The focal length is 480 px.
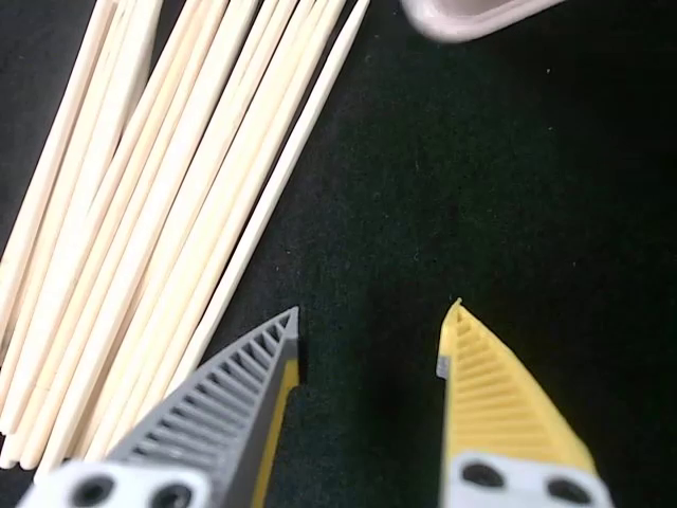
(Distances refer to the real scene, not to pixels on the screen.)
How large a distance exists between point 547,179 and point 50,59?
203 mm

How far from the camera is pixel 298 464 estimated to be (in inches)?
5.71

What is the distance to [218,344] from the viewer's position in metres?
0.160

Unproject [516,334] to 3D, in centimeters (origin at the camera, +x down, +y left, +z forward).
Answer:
(2.5, -5.5, 14.0)

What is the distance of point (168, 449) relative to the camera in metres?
0.082

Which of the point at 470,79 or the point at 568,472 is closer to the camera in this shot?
the point at 568,472

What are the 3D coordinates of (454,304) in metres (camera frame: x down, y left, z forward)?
(0.017, -0.039, 0.145)

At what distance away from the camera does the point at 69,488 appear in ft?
0.230

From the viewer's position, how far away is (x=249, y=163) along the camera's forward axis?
16.9 centimetres

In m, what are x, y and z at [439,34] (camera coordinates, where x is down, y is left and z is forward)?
(-0.074, -0.039, 0.167)

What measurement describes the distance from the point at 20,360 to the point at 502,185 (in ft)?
0.577

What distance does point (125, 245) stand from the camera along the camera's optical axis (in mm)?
173

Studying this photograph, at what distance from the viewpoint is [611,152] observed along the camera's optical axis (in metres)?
0.146

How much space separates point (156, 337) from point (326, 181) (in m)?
0.078

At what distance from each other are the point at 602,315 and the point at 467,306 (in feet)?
0.120

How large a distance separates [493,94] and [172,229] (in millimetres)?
118

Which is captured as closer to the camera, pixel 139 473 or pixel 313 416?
pixel 139 473

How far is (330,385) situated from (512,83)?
0.114m

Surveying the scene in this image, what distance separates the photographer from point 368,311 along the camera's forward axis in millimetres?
151

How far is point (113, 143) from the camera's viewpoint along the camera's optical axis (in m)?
0.182

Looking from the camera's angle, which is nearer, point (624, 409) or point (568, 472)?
point (568, 472)
